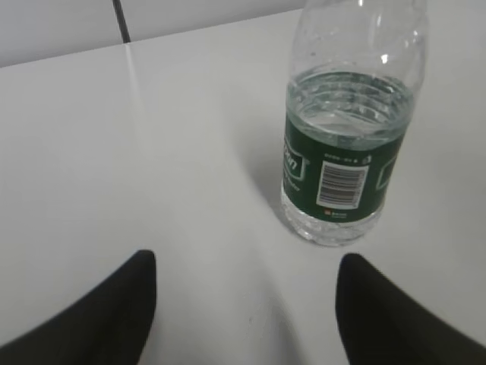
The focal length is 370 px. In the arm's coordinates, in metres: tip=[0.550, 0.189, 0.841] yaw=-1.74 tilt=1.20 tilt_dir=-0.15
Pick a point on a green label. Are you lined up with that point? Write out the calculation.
Green label: at (336, 184)
Going straight down, the gripper lands at: (257, 363)
Offset right in the image ≈ 0.041 m
Offset up in the image ≈ 0.059 m
Image right, in the arm's axes = (cos(yaw), sin(yaw)) = (cos(-1.74), sin(-1.74)) = (-0.168, -0.986)
Image up, in the arm's axes = (-sin(yaw), cos(yaw)) = (0.986, -0.168)
Move = offset right × image right + offset up × image up = 0.041 × (-0.168, -0.986) + 0.059 × (0.986, -0.168) = (0.051, -0.050) m
New position = tip + move = (0.550, 0.189) + (0.051, -0.050) = (0.601, 0.139) m
Distance to move = √(0.051² + (-0.050)²) = 0.071 m
Lined up (within 0.02 m)? 0.071 ≥ 0.02, so no
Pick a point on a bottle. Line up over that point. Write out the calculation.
Bottle: at (360, 49)
Going straight down, the gripper lands at: (257, 363)
Offset right in the image ≈ 0.117 m
Offset up in the image ≈ 0.316 m
Image right, in the arm's axes = (cos(yaw), sin(yaw)) = (cos(-1.74), sin(-1.74)) = (-0.168, -0.986)
Image up, in the arm's axes = (-sin(yaw), cos(yaw)) = (0.986, -0.168)
Move = offset right × image right + offset up × image up = 0.117 × (-0.168, -0.986) + 0.316 × (0.986, -0.168) = (0.292, -0.168) m
New position = tip + move = (0.550, 0.189) + (0.292, -0.168) = (0.842, 0.021) m
Distance to move = √(0.292² + (-0.168)²) = 0.337 m
Lined up before moving (within 0.02 m)? 0.337 ≥ 0.02, so no
